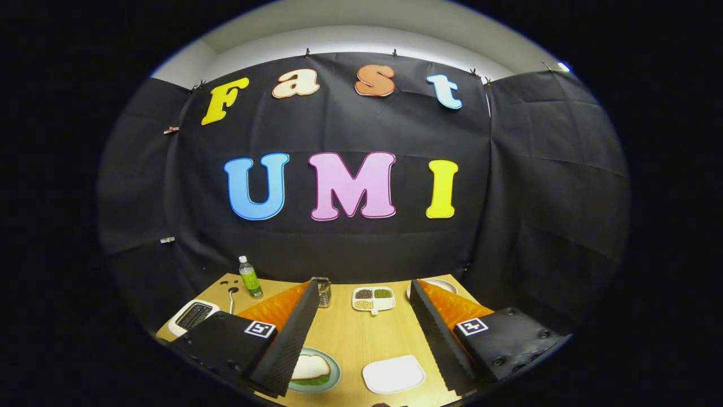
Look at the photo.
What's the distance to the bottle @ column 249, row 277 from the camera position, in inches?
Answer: 22.2
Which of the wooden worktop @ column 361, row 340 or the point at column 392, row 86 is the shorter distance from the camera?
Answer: wooden worktop @ column 361, row 340
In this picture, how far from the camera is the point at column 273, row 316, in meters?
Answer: 0.085
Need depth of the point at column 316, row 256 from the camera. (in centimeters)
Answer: 78.4
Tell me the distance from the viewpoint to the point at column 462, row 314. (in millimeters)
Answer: 83
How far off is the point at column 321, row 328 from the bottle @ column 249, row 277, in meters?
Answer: 0.346
